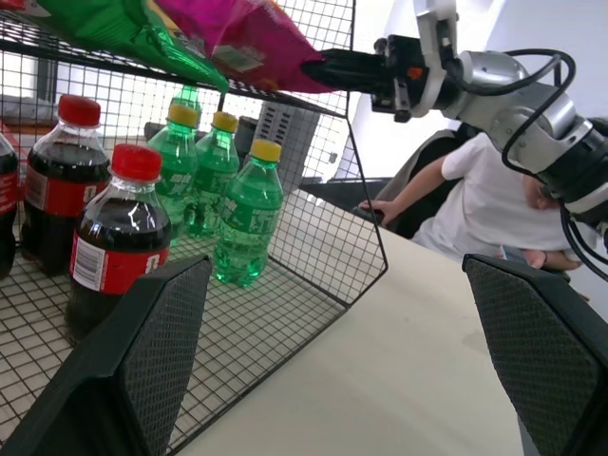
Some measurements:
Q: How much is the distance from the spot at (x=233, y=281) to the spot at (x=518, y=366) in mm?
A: 359
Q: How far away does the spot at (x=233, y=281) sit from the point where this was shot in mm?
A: 414
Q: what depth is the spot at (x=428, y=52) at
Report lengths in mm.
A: 300
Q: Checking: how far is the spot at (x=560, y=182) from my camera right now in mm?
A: 327
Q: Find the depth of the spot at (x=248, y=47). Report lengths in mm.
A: 298
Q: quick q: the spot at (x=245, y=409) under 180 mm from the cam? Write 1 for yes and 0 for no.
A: 0
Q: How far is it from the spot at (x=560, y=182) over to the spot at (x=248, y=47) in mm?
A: 294
